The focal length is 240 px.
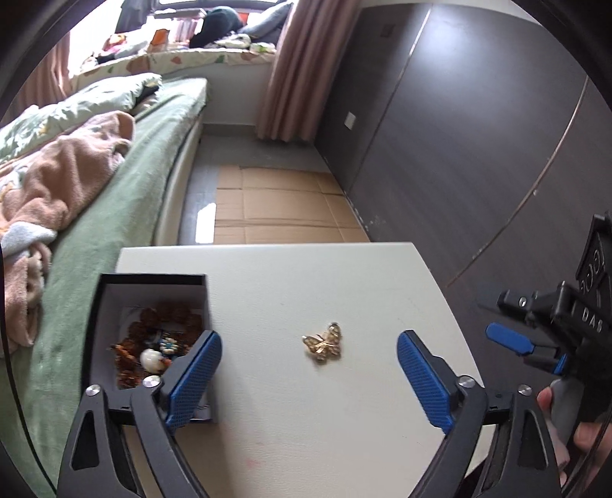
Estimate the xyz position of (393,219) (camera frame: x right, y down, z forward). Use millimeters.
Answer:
(354, -195, 918)

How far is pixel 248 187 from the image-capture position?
1.109 metres

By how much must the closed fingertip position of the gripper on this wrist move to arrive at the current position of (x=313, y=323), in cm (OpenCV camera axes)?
(0.6, 2.6, 11.6)

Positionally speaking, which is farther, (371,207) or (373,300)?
(371,207)

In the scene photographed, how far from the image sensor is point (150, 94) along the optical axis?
52.1 cm

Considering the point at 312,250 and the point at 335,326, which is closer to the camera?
the point at 335,326

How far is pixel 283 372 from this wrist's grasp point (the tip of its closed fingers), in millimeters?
101

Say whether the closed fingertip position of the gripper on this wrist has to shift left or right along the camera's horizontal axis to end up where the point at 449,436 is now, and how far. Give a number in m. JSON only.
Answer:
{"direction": "right", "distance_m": 0.040}

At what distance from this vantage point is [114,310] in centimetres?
16.4

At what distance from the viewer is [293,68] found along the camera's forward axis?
1.036 meters

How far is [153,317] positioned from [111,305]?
4.6 cm

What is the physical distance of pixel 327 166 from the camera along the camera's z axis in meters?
1.454

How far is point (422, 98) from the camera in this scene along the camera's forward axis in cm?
65.7

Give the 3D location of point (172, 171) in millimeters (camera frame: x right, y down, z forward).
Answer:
(-435, -307, 624)

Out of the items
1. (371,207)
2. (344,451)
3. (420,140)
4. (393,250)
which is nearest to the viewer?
(344,451)

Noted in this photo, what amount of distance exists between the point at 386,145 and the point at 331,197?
1.402ft

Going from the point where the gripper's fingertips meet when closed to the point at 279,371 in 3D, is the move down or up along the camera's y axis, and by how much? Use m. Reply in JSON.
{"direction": "down", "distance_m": 0.063}

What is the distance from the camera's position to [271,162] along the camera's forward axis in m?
1.321

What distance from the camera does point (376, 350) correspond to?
0.243m

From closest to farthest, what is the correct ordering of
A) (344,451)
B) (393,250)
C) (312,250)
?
(344,451) < (312,250) < (393,250)

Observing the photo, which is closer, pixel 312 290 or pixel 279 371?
pixel 279 371

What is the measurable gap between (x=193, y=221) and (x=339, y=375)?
875mm

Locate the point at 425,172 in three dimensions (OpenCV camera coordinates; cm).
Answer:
(42.5, -33.6, 72.4)

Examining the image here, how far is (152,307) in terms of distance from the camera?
0.627ft

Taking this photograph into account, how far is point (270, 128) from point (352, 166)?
640mm

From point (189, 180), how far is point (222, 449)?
3.926 feet

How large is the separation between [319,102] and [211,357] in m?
1.654
